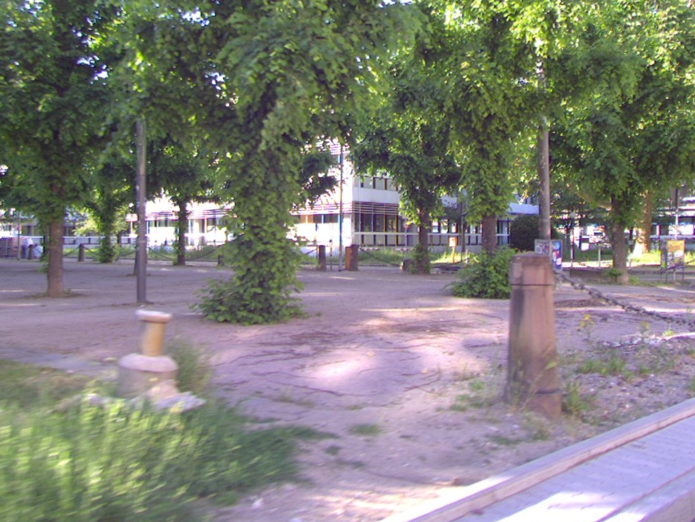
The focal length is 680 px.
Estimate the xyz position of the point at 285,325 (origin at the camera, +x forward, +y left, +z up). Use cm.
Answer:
(996, 91, -90)

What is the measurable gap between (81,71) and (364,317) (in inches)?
363

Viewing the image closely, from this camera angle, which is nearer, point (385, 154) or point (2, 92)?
point (2, 92)

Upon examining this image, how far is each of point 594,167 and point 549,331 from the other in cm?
1119

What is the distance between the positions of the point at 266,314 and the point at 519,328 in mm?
3771

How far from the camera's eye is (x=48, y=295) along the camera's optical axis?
1481 cm

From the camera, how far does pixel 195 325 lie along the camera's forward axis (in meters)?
10.1

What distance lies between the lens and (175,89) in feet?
35.1

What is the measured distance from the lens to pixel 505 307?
12055 millimetres

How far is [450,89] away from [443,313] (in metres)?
5.33

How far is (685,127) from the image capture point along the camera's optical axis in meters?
17.8

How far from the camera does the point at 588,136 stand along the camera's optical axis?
19.8 m

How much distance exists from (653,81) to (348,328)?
1354 centimetres

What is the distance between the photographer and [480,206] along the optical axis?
15.3m

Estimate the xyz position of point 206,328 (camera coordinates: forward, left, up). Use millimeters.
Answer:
(9770, 2050, -942)

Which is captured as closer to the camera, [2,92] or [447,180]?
[2,92]

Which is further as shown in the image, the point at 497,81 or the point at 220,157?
the point at 497,81

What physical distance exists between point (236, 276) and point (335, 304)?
3.02 metres

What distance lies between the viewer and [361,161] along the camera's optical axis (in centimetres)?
2424

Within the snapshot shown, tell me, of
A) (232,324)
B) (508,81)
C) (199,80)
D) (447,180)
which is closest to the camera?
(232,324)

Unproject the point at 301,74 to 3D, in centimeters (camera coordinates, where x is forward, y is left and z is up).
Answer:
(812, 56, 218)

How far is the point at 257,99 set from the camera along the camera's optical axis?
31.6 feet

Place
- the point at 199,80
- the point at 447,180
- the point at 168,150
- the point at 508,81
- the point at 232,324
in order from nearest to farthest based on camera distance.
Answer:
the point at 232,324 < the point at 199,80 < the point at 508,81 < the point at 168,150 < the point at 447,180
